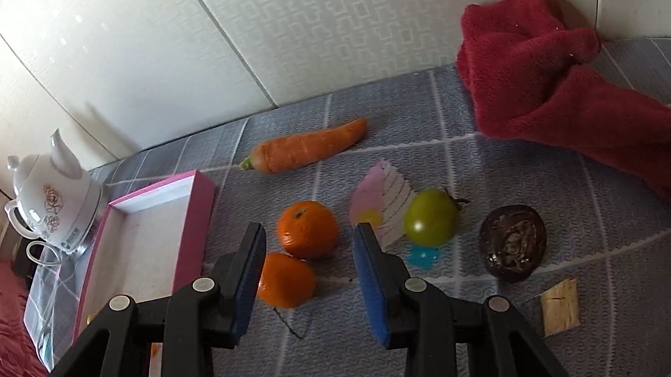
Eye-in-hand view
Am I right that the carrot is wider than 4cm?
no
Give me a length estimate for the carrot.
11.0cm or so.
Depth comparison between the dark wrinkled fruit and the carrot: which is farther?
I think the carrot.
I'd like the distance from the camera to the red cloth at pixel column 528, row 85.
It's about 13.6cm away.
